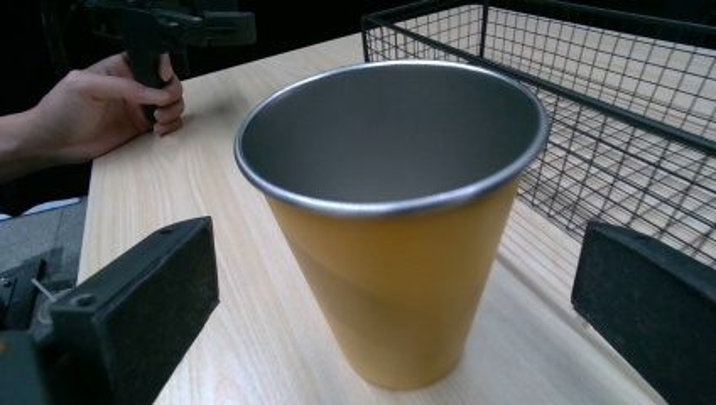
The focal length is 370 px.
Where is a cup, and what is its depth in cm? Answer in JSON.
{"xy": [397, 245], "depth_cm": 8.3}
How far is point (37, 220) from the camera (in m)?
1.437
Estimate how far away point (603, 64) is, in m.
0.378
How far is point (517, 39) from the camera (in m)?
0.468
